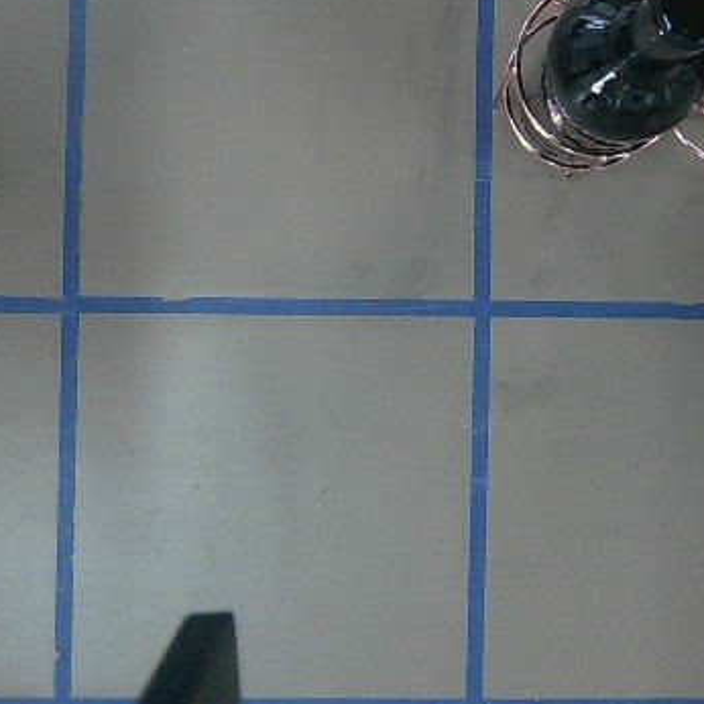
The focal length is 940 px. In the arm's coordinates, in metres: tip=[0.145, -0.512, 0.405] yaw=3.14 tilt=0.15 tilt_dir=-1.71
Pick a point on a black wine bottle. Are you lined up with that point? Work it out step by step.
Black wine bottle: at (627, 66)
Going straight down, the gripper lands at: (458, 415)
Gap right in the picture: about 0.067 m
Gap up in the picture: about 0.156 m
Picture right, in the arm's axes = (cos(yaw), sin(yaw)) = (cos(3.14), sin(3.14)) = (-1.000, 0.002)
Picture up, in the arm's axes = (-sin(yaw), cos(yaw)) = (-0.002, -1.000)
Move = gap right * picture right + gap up * picture up = 0.067 * (-1.000, 0.002) + 0.156 * (-0.002, -1.000) = (-0.067, -0.156) m
New position = tip + move = (0.145, -0.512) + (-0.067, -0.156) = (0.078, -0.668) m
Length of the move = sqrt((-0.067)^2 + (-0.156)^2) = 0.170 m
Lined up (within 0.02 m)? 0.170 >= 0.02, so no
